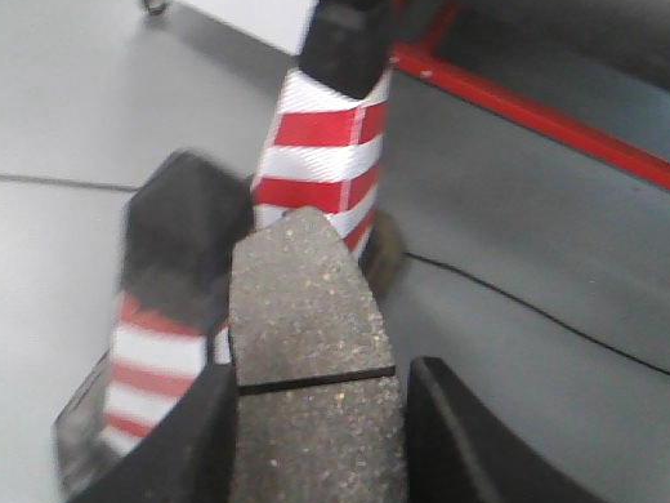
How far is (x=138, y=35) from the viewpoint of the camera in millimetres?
1578

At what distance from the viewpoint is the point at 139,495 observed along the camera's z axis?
0.268ft

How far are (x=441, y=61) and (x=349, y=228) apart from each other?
87.0 centimetres

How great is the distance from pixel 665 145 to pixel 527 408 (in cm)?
88.8

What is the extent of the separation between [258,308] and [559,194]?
1.474 meters

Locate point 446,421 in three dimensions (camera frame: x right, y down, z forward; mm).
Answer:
(16, 25, 94)

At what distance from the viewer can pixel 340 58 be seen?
766 mm

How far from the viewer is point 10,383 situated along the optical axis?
41.90 inches

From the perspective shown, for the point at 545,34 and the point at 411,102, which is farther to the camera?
the point at 411,102

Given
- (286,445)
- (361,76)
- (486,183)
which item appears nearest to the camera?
(286,445)

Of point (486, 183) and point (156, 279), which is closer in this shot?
point (156, 279)

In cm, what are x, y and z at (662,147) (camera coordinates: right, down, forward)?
(84.2, -26.7, 166.0)

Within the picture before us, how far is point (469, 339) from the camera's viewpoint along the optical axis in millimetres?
1260

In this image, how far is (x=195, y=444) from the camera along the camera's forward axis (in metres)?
0.091

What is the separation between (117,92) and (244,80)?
29.4 centimetres

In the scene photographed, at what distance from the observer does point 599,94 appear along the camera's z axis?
1.748 m

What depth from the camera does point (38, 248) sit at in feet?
3.980

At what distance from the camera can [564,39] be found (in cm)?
59.6

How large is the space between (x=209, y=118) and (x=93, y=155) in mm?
269

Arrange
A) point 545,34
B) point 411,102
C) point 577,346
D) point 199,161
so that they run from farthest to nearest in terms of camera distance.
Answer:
point 411,102, point 577,346, point 545,34, point 199,161

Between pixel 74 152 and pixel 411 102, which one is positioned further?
pixel 411 102

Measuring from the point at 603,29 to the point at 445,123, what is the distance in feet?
3.330

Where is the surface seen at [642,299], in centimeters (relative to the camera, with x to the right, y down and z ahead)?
(64.4, 10.1, 135.6)
